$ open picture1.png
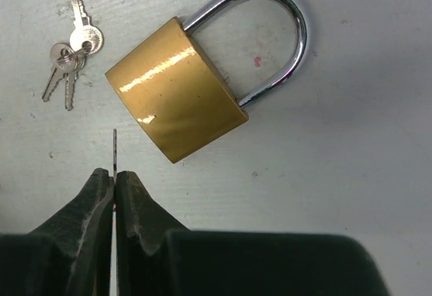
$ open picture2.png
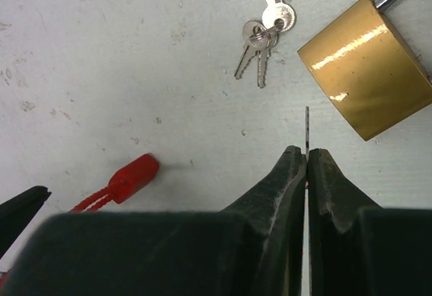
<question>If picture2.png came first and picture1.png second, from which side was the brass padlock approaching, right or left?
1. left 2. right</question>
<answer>2</answer>
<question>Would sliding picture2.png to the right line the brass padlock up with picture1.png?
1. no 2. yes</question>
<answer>1</answer>
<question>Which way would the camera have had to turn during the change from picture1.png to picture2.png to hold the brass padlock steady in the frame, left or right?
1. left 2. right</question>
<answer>2</answer>
